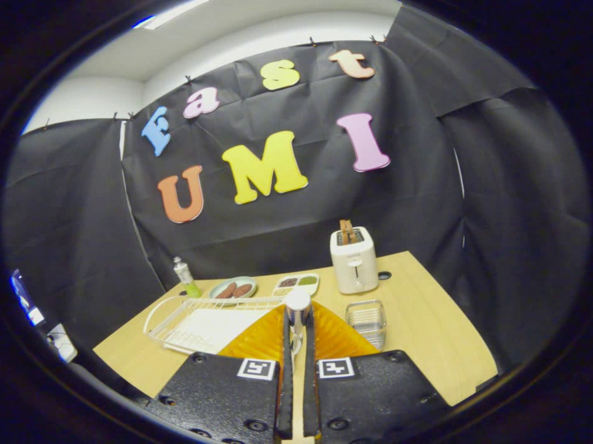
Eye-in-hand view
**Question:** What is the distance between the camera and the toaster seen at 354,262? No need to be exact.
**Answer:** roughly 50 centimeters

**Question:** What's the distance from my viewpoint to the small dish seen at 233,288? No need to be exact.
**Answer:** roughly 71 centimeters

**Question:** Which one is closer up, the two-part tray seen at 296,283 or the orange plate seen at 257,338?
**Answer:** the orange plate

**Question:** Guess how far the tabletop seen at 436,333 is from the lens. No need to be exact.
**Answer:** roughly 26 centimeters

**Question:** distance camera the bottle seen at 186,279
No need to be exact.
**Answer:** roughly 68 centimeters

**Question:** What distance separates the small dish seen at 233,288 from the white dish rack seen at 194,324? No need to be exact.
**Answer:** roughly 24 centimeters

